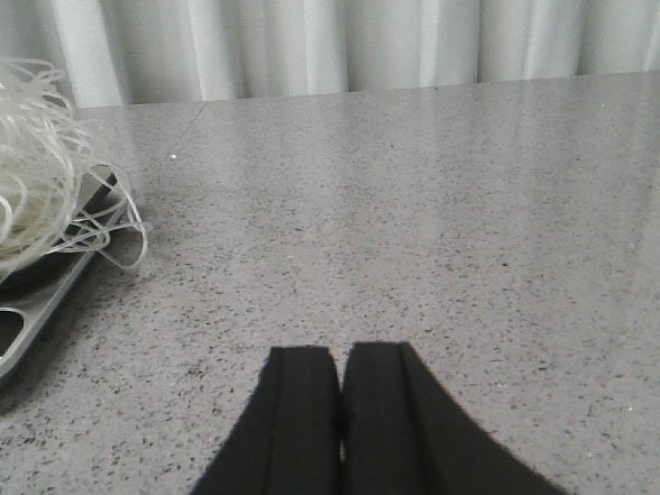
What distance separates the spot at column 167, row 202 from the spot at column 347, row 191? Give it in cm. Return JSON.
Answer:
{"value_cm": 13.3}
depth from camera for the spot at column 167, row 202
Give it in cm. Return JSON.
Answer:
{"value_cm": 40.9}
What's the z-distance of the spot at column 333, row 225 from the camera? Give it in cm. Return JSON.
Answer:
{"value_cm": 36.0}
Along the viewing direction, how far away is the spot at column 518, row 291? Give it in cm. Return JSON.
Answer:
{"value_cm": 28.3}
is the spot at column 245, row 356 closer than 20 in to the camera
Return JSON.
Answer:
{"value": true}
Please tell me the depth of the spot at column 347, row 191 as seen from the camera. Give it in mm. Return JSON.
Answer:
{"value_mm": 406}
